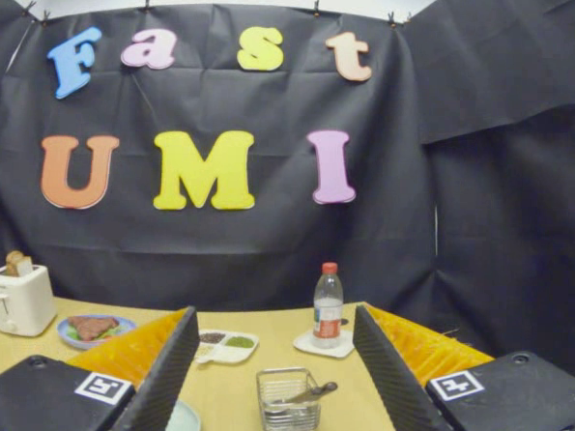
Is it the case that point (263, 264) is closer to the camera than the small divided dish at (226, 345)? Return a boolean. False
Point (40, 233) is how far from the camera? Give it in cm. The camera is 88.7 cm from point (40, 233).
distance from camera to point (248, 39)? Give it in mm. 1111 mm from the camera.
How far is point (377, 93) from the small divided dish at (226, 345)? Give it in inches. It comes to 45.4 in.
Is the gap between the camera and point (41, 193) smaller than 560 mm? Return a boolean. False
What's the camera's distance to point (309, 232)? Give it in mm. It's 1111 mm away.
